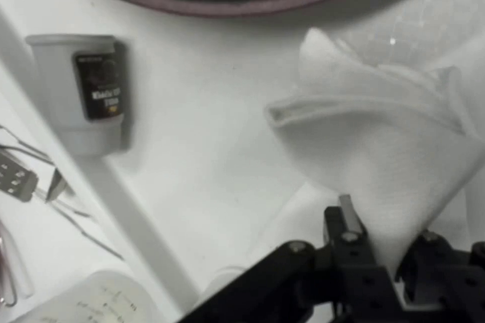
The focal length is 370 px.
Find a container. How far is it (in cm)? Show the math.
Position in the image: (78, 95)
Endpoints: (69, 35), (96, 155)
Apparent size = √((96 - 69)² + (155 - 35)²) = 123 px
Real size ≈ 7.0 cm
Depth = focal length × real size / apparent size = 370 × 7.0 / 123 = 21.1 cm
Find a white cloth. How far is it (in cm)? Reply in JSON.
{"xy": [378, 139], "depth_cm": 14.2}
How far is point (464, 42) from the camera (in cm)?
19.1
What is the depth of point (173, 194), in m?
0.254
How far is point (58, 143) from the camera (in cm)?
23.2
